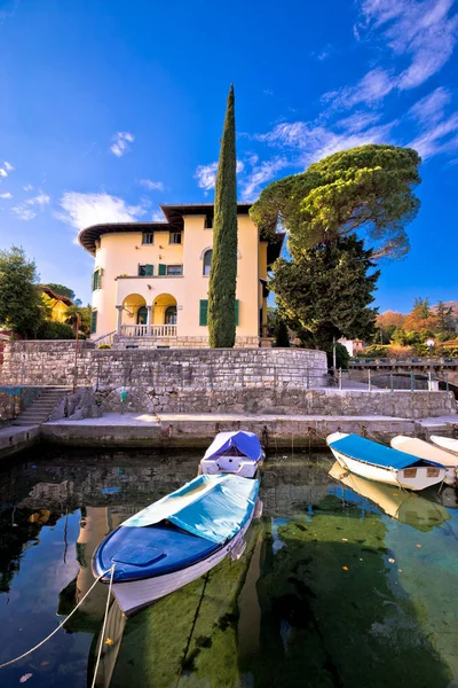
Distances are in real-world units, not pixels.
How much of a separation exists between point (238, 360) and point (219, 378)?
127 cm

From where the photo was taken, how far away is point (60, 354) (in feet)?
53.0

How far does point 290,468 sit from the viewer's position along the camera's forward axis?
1027cm

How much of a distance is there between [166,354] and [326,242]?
11.7 metres

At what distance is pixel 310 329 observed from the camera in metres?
18.5

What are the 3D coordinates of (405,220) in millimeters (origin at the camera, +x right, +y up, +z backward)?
(9884, 6877, -17719)

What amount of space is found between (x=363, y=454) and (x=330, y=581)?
15.9 ft

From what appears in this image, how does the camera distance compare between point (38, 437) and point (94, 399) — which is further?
point (94, 399)

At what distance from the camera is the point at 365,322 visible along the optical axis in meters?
17.5

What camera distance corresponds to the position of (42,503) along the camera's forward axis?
7.39 m

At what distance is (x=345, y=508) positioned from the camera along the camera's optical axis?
24.5 feet

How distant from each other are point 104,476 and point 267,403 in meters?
7.69

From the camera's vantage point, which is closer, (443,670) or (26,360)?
(443,670)

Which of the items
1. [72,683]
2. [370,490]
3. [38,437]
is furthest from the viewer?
[38,437]

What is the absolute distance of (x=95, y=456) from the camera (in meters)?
10.9

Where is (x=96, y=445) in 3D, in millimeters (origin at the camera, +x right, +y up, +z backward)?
(-4867, -3729, -11672)

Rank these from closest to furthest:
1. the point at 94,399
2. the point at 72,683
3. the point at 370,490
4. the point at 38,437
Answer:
the point at 72,683
the point at 370,490
the point at 38,437
the point at 94,399

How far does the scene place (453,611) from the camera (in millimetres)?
4164

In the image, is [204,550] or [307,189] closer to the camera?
[204,550]

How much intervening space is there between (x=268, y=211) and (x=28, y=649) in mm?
20261

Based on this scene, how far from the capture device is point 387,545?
5852mm

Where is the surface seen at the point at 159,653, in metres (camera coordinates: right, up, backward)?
(-0.76, -3.38, -3.48)

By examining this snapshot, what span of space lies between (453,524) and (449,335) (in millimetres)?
47415
